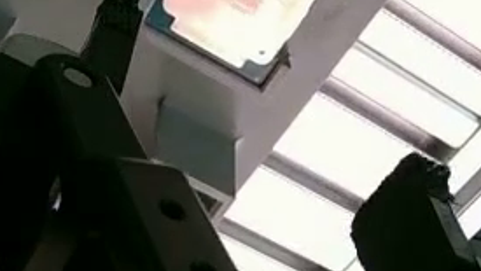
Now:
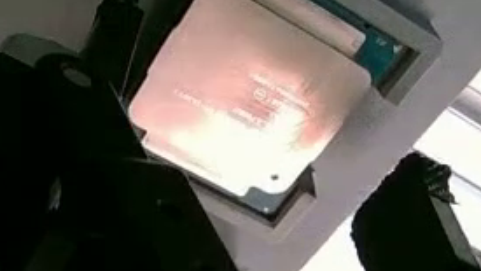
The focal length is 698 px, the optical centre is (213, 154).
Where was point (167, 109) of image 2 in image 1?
[189, 1]
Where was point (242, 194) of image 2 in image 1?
[239, 67]
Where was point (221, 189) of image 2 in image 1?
[224, 62]
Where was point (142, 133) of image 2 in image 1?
[171, 20]
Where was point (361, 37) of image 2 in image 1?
out of view
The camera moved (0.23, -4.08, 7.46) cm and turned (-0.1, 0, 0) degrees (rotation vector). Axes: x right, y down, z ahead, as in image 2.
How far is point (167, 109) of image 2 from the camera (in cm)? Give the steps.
Same point in image 1: (189, 1)
Lens distortion: small
Corrected for the turn = (189, 1) rotated by (0.1, 0, 0) degrees = (189, 0)
Parallax in y = 0 − 109 = -109 px
Pixels from centre = 0 − 154 = -154 px
Depth = (focal length × move down − pixels from centre × move ahead) ÷ parallax = (698 × (-4.08) − (-154) × 7.46) ÷ (-109) = (-2847.84 − (-1148.84)) ÷ (-109) = -1699 ÷ (-109) = 15.6 cm
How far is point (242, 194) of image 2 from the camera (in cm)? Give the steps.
Same point in image 1: (239, 67)
Lens distortion: small
Corrected for the turn = (239, 67) rotated by (0.1, 0, 0) degrees = (239, 66)
Parallax in y = 66 − 194 = -128 px
Pixels from centre = 66 − 154 = -88 px
Depth = (focal length × move down − pixels from centre × move ahead) ÷ parallax = (698 × (-4.08) − (-88) × 7.46) ÷ (-128) = (-2847.84 − (-656.48)) ÷ (-128) = -2191.36 ÷ (-128) = 17.1 cm
